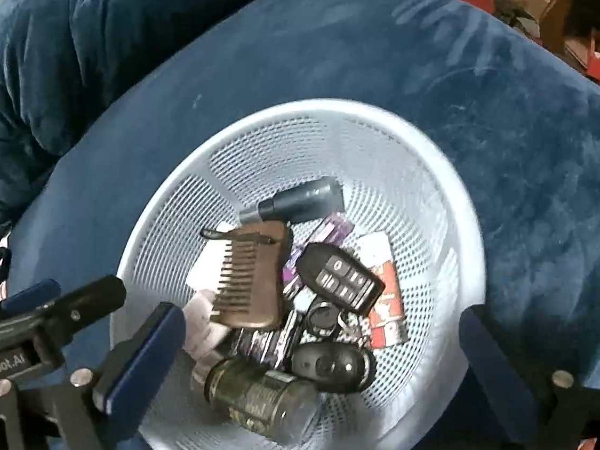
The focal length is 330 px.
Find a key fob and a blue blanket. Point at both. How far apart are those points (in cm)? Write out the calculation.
Key fob: at (326, 267), depth ≈ 22.2 cm
Blue blanket: at (590, 213), depth ≈ 17.8 cm
Offset in the image plane ≈ 19.6 cm
Depth offset = 22.2 - 17.8 = 4.4 cm
Total distance = √(offset in the image plane² + depth offset²) = √(19.6² + 4.4²) = 20.1 cm
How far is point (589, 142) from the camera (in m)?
0.198
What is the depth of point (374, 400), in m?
0.183
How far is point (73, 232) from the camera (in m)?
0.453
